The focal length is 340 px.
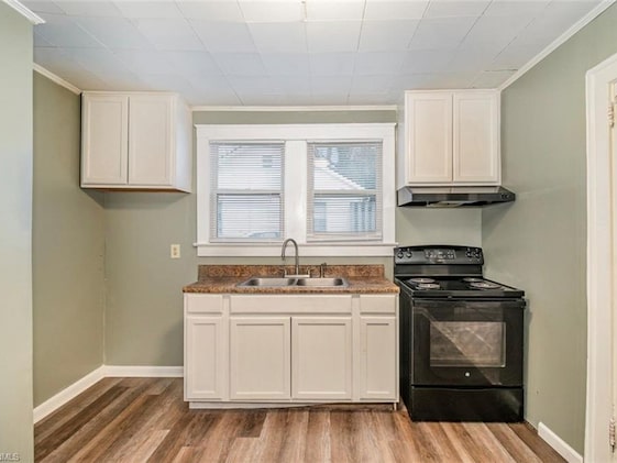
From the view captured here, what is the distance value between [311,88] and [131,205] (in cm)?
186

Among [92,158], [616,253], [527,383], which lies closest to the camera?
[616,253]

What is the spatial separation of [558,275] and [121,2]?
2709 millimetres

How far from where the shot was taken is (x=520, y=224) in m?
2.32

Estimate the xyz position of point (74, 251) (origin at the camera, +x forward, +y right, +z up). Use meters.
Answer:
(2.76, -1.81, -0.15)

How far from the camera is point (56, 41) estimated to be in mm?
2054

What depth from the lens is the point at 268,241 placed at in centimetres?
307

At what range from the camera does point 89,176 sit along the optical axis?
9.05ft

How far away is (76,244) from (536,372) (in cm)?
342

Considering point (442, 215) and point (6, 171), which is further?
point (442, 215)

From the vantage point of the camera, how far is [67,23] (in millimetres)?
1869

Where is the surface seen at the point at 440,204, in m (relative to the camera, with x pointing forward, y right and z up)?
(2.77, 1.08, 0.22)

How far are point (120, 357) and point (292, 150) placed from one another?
2.37m

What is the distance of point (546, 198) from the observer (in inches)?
79.8

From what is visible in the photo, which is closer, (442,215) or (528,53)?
(528,53)

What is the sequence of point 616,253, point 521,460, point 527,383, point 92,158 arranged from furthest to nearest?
point 92,158, point 527,383, point 521,460, point 616,253

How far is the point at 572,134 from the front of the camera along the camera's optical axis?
1.80m

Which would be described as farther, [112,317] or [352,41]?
[112,317]

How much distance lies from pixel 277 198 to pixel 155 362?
5.92 ft

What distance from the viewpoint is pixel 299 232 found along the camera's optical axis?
3046mm

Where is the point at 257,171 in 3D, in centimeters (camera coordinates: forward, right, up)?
(309, -44, 54)

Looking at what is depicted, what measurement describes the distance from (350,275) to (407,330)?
2.40 ft

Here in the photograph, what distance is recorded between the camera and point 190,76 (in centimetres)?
247
